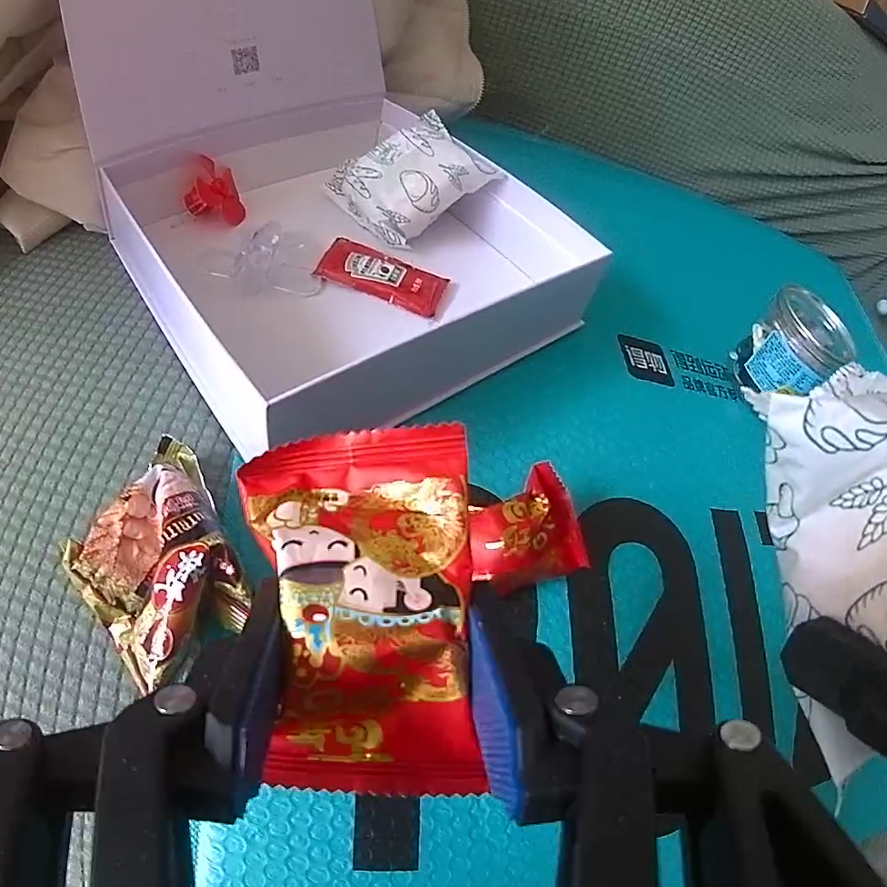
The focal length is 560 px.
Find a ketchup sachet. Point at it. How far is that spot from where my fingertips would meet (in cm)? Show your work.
Where the fingertips would meet: at (375, 589), depth: about 13.1 cm
Ketchup sachet: at (382, 278), depth: about 31.1 cm
Ahead = object depth - fingertip depth = 31.1 - 13.1 = 18.0 cm
Right of the fingertips: about 0.3 cm
Down from the fingertips: about -13.0 cm
Total distance = sqrt(ahead^2 + right^2 + down^2) = sqrt(18.0^2 + 0.3^2 + (-13.0)^2) = 22.2 cm
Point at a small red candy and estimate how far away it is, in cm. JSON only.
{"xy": [527, 529], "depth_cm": 21.9}
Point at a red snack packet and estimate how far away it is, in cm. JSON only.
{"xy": [367, 615], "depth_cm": 10.4}
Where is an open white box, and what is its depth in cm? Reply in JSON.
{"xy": [421, 369], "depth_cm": 24.3}
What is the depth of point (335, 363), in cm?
28.4
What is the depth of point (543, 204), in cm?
30.6
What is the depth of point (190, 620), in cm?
17.1
